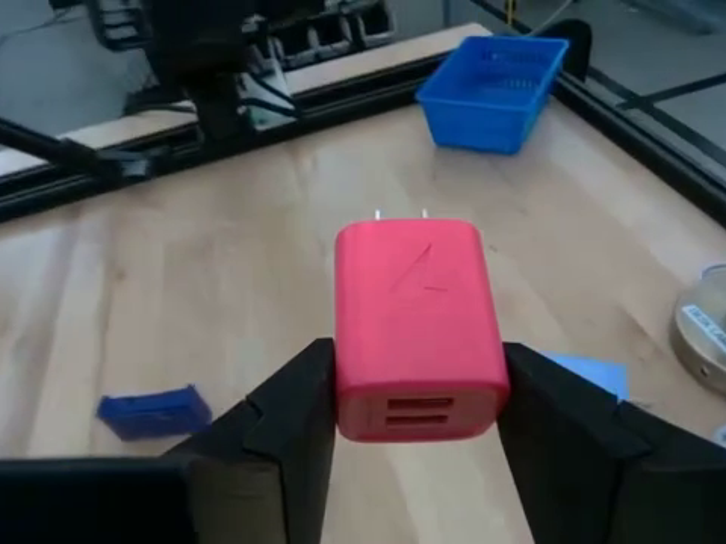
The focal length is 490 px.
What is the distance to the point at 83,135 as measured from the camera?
2.134 feet

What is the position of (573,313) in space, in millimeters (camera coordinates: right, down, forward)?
(147, 29, 338)

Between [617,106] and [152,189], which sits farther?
[152,189]

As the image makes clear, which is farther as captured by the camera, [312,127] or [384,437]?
[312,127]

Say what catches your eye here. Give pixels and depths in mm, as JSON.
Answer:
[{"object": "red USB wall charger", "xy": [419, 327], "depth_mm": 88}]

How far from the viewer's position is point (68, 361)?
38.2cm

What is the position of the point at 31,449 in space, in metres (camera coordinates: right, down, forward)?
(-0.228, 0.122, 0.332)

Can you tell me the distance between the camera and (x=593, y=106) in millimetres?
486

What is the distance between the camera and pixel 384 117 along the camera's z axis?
56.5 centimetres

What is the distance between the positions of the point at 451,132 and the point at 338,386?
440 millimetres

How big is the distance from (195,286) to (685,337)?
363 millimetres

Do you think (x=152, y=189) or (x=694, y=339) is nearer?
(x=694, y=339)

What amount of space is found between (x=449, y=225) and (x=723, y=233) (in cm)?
36.7

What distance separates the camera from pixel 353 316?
0.294ft

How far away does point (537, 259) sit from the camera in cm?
37.9

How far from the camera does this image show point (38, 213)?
541mm

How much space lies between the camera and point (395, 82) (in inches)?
23.55
